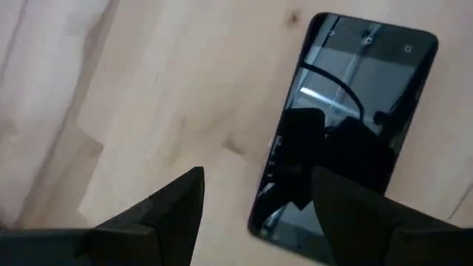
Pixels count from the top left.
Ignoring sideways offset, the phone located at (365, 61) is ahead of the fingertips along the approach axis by 5.1 cm.
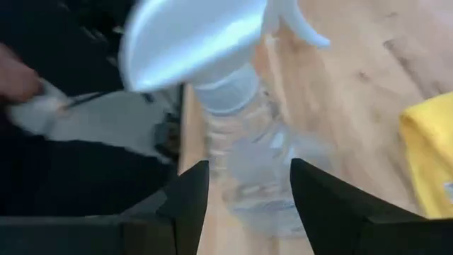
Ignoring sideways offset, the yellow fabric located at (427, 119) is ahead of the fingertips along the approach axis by 13.7 cm.
